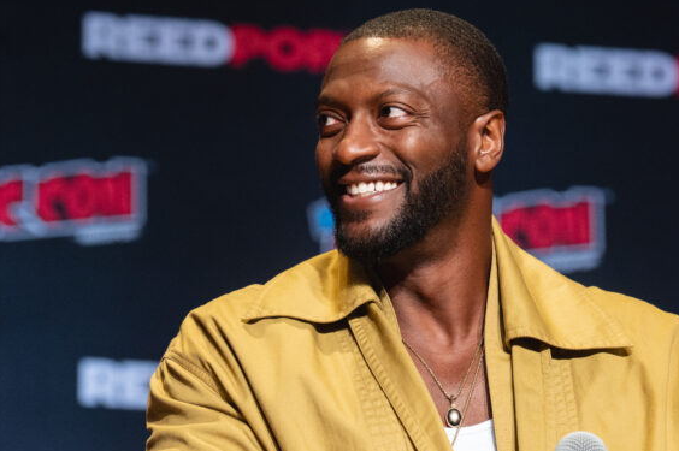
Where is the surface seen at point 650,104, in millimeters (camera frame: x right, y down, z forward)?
(979, -383, 9626)

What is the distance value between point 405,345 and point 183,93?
149 inches

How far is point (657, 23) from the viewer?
9.69 metres

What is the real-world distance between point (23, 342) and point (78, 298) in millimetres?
207

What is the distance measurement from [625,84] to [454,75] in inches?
156

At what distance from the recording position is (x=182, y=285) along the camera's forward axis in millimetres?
9034

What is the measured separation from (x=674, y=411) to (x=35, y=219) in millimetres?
3836

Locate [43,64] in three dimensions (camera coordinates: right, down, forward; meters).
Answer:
(-0.87, -0.48, 9.09)

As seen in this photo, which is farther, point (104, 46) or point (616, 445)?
point (104, 46)

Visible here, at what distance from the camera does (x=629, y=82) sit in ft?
31.6

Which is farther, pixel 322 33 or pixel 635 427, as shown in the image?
pixel 322 33

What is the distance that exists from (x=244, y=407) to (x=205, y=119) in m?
4.07

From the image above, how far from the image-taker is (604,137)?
954cm

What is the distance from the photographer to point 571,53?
9.59m

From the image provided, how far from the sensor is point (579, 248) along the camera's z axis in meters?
9.43

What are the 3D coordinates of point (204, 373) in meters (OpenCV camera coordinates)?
(-0.23, 0.25, 5.27)

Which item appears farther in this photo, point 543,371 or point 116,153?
point 116,153

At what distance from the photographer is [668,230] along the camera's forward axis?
9.54m

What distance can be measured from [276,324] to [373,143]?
0.39 meters

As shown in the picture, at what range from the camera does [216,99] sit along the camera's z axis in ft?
30.2

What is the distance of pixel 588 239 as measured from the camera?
31.0 feet
